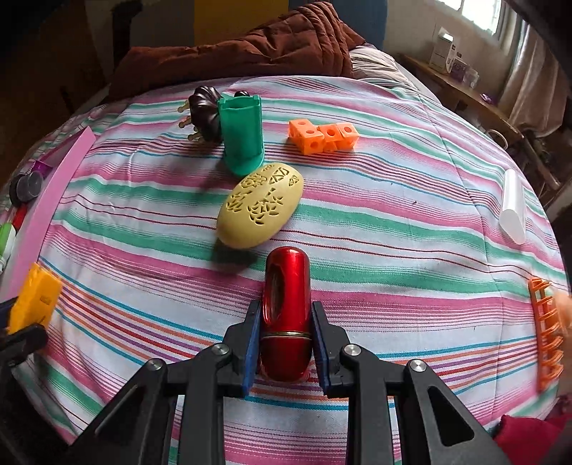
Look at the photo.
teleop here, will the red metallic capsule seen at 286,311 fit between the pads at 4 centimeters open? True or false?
True.
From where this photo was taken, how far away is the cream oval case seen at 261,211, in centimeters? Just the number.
13
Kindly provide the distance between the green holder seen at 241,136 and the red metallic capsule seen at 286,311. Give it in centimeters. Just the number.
14
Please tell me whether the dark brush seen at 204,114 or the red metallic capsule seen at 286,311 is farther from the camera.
dark brush
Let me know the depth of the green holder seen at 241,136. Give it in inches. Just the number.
6
